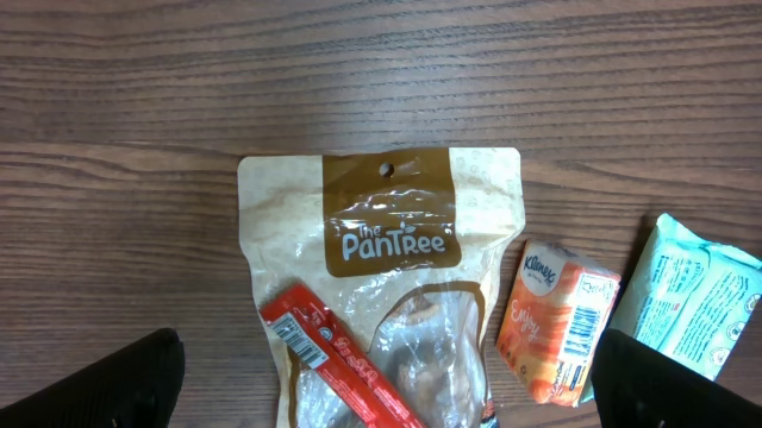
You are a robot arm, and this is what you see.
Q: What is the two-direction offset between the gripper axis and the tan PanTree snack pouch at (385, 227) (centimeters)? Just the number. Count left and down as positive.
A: -0.2, 2.3
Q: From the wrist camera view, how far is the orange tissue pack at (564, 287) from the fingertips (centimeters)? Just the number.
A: 13.2
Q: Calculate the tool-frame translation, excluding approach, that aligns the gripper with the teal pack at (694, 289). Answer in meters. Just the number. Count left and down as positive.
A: -0.186, 0.068
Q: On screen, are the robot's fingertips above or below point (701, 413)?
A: above
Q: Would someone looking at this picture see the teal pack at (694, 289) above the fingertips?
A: yes
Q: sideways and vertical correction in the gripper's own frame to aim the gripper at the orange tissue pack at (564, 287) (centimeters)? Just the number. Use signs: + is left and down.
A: -9.1, 4.4
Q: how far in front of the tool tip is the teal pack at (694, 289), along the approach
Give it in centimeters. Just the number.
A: 11.5
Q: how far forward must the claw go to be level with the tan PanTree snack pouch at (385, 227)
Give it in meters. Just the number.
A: 0.108
